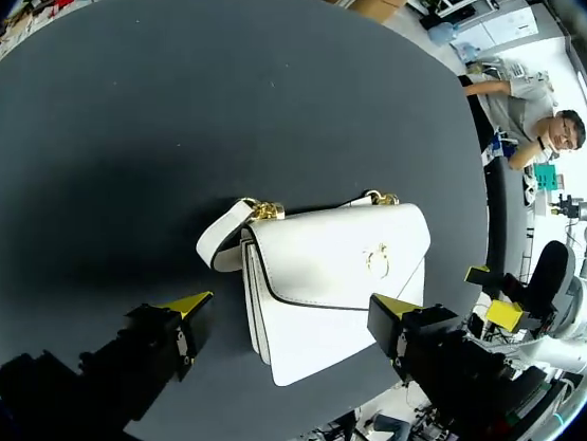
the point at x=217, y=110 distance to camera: 18.3 centimeters
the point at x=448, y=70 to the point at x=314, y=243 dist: 65.1 centimeters
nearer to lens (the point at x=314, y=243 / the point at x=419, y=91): the point at x=314, y=243
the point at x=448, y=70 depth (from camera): 40.3 centimeters
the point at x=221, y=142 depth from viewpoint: 18.6 centimeters
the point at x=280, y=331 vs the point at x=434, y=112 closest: the point at x=280, y=331
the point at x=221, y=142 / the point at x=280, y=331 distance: 16.6 centimeters
